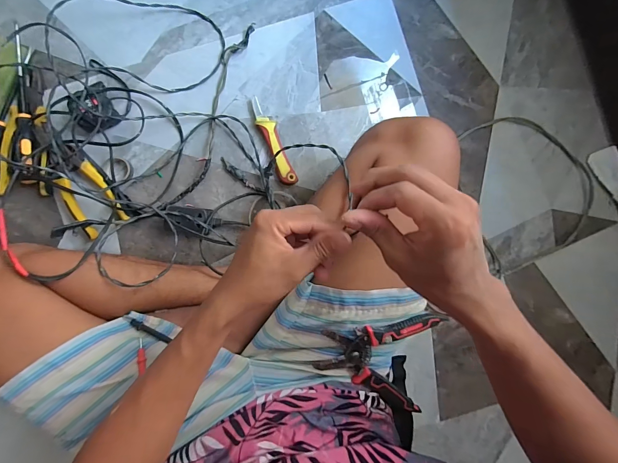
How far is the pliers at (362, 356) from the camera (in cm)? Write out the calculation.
Opposite edges: (311, 364), (444, 318)
Physical size across the view ~ 17.4 cm
Size in the image = sqrt((444 - 311)**2 + (364 - 318)**2) = 141 px
Focal length ~ 310 px
Distance from the camera = focal length * physical size / size in the image = 310 * 17.4 / 141 = 38.3 cm
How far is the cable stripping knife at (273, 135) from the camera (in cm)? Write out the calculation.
Opposite edges: (255, 96), (292, 185)
Physical size across the view ~ 17.0 cm
Size in the image = sqrt((292 - 255)**2 + (185 - 96)**2) = 96 px
Distance from the camera = focal length * physical size / size in the image = 310 * 17.0 / 96 = 54.9 cm
